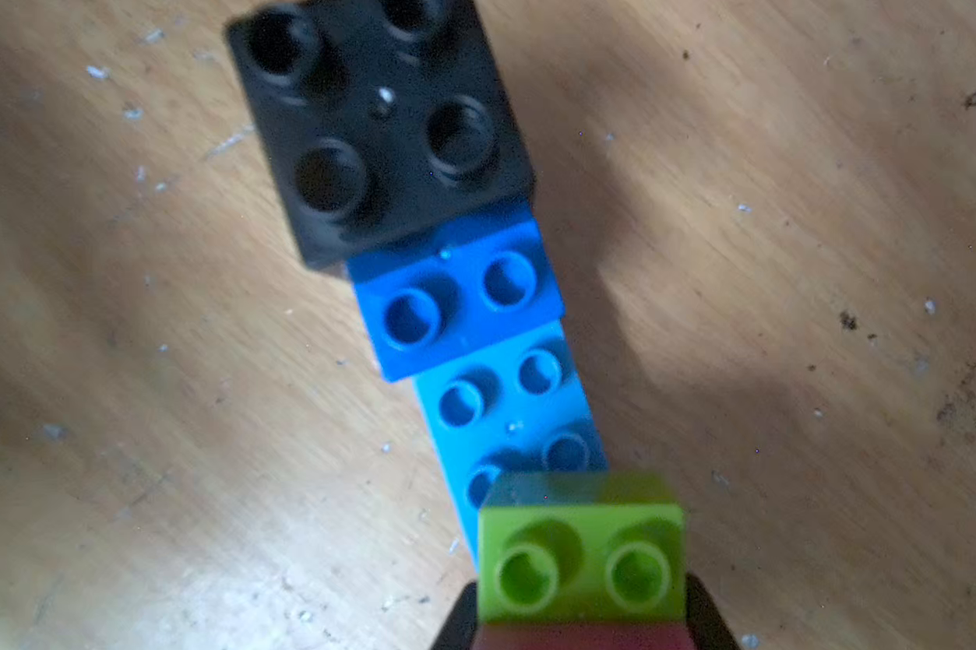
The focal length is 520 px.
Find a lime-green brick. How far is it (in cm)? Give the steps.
Location: (579, 536)
Edge pixels: (479, 546), (683, 546)
Size in the image = 683 − 479 = 204 px
Physical size ≈ 2.8 cm
Distance = focal length × physical size ÷ size in the image = 520 × 2.8 ÷ 204 = 7.1 cm
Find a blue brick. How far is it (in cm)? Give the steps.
Location: (459, 286)
Edge pixels: (365, 323), (546, 255)
Size in the image = √((546 − 365)² + (323 − 255)²) = 193 px
Physical size ≈ 3.1 cm
Distance = focal length × physical size ÷ size in the image = 520 × 3.1 ÷ 193 = 8.4 cm
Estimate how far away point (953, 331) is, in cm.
13.5
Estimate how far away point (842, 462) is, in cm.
13.1
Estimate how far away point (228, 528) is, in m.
0.118
